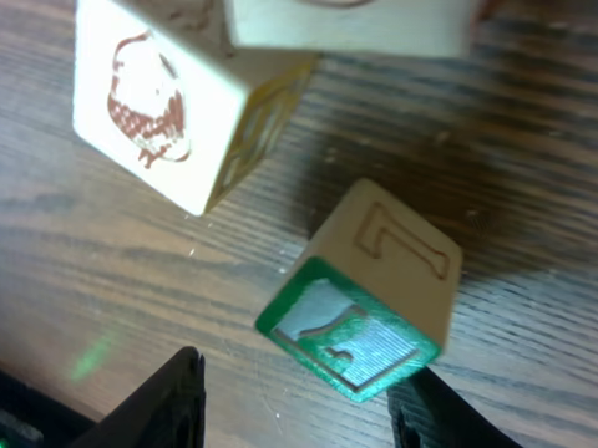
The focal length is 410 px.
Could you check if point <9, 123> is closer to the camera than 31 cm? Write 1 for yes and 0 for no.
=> 1
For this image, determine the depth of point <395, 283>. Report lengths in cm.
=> About 7.5 cm
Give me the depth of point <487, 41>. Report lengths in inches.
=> About 2.7 in
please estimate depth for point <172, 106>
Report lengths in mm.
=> About 65 mm
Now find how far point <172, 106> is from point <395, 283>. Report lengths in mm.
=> About 50 mm
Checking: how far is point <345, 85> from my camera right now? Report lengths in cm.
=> About 8.2 cm
